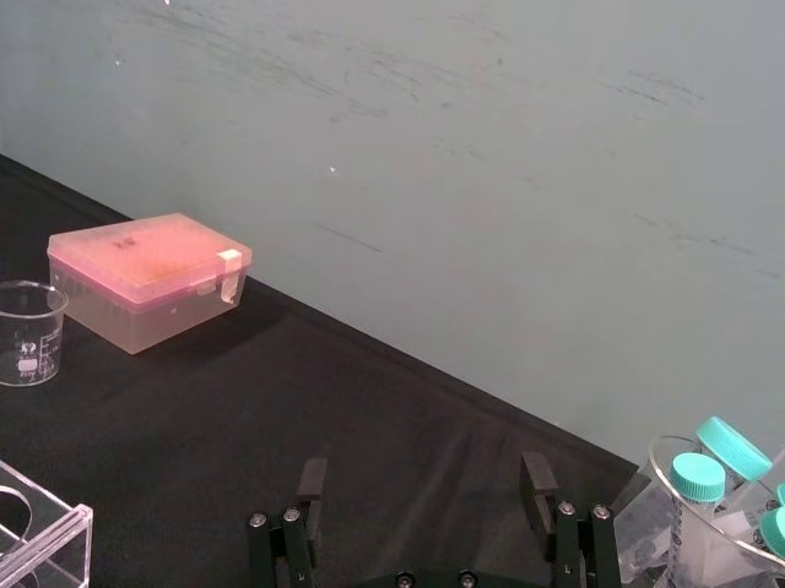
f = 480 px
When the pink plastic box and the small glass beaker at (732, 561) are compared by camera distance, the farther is the pink plastic box.
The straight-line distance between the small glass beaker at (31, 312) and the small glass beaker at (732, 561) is 38.7 cm.
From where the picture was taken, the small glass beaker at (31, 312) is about 28.4 cm away.
